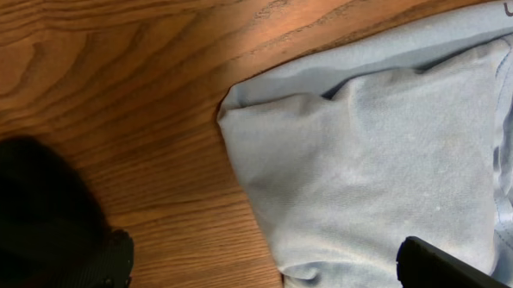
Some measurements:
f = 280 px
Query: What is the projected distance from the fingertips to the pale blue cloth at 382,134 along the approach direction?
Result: 94 mm
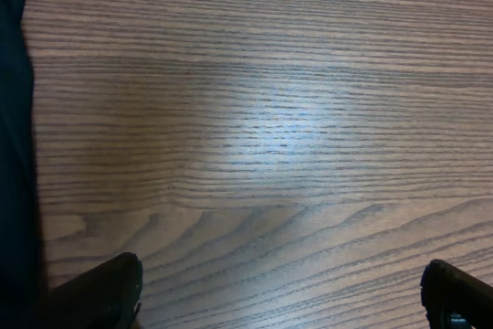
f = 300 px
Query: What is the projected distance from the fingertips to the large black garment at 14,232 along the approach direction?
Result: 49 mm
